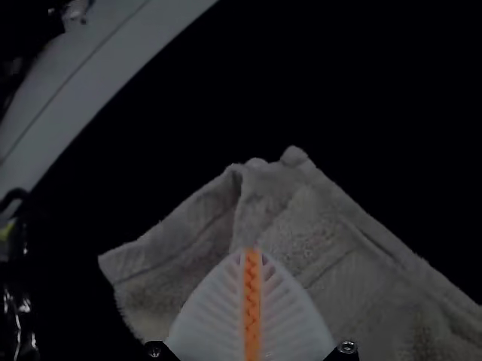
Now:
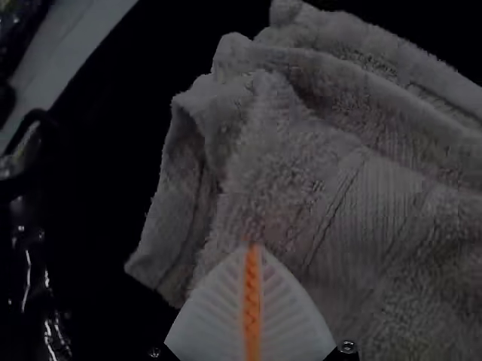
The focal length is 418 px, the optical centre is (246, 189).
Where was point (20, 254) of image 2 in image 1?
[12, 318]
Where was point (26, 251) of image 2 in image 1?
[17, 316]
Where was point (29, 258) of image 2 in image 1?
[20, 322]
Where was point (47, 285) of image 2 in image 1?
[35, 345]
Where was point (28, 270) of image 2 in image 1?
[20, 331]
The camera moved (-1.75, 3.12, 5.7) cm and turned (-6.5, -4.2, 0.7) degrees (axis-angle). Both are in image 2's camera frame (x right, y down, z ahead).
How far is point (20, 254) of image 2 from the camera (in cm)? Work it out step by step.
Same point in image 1: (12, 318)
Lens distortion: too large to triangulate
Estimated depth ~ 23.2 cm
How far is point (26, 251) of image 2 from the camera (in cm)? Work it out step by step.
Same point in image 1: (17, 316)
Lens distortion: too large to triangulate
Estimated depth ~ 23.3 cm
